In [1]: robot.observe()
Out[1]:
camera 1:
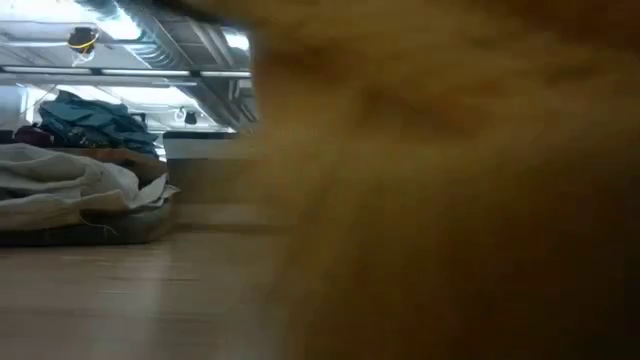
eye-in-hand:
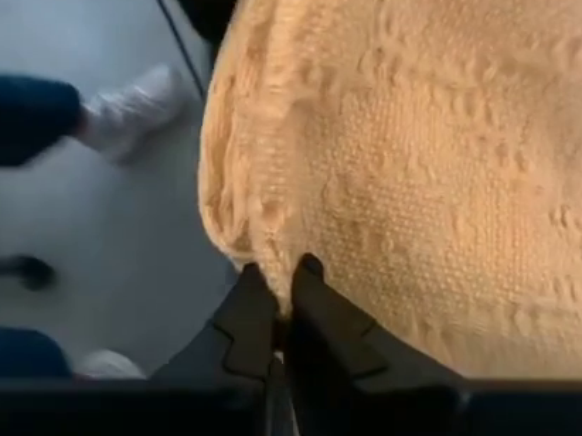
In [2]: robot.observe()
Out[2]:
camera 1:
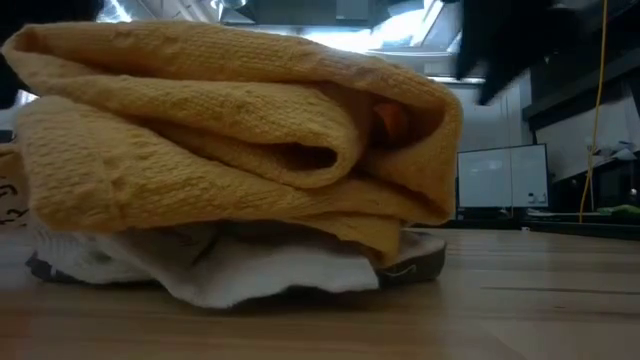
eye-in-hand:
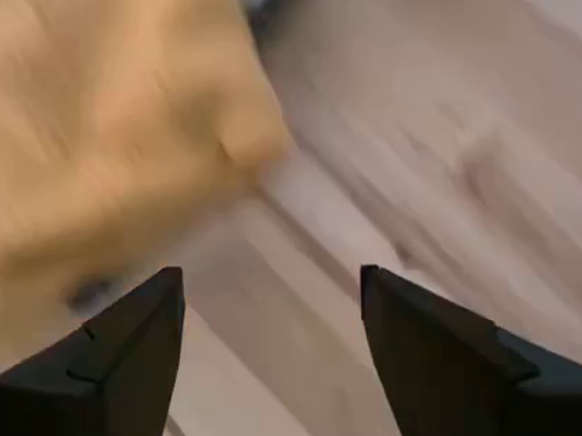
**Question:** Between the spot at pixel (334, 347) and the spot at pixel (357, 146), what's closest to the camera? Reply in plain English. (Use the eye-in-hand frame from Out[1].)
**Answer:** Closer: the spot at pixel (334, 347)

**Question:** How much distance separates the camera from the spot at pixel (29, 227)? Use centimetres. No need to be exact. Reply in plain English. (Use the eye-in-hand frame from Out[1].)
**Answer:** 95 cm from the camera.

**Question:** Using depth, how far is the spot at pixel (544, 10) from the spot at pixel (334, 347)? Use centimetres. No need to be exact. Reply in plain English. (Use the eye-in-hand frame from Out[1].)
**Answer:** 15 cm or so.

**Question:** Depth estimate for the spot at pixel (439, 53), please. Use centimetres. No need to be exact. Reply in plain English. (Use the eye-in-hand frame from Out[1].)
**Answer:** Close to 15 cm.

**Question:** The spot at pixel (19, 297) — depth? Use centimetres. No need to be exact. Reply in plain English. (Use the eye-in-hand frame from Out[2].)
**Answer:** Depth: 17 cm.

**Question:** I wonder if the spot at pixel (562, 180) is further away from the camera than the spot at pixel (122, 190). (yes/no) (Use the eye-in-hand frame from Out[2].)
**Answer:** Yes

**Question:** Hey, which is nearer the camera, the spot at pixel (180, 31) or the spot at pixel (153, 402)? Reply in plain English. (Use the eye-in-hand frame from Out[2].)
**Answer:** It looks like the spot at pixel (153, 402) is nearer.

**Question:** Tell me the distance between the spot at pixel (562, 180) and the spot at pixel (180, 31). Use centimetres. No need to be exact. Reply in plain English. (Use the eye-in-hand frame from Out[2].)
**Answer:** They're about 19 cm apart.

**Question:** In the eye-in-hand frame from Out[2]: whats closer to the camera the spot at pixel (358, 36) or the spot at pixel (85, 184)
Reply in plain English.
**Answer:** The spot at pixel (85, 184) is closer.

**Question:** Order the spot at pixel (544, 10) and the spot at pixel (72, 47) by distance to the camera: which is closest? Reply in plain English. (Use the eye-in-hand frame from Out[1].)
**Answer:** The spot at pixel (544, 10) sits closer.

